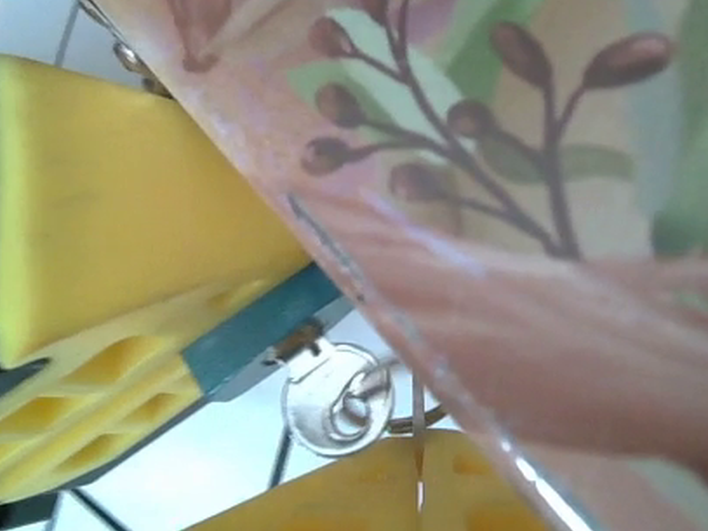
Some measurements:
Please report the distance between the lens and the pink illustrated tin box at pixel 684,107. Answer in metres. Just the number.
0.047

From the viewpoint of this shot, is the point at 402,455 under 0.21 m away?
yes

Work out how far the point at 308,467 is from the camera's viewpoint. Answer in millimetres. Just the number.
186

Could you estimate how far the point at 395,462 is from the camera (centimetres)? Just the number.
8.2

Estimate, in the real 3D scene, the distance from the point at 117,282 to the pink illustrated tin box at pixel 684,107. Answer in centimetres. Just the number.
5.7

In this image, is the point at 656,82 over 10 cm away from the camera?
no

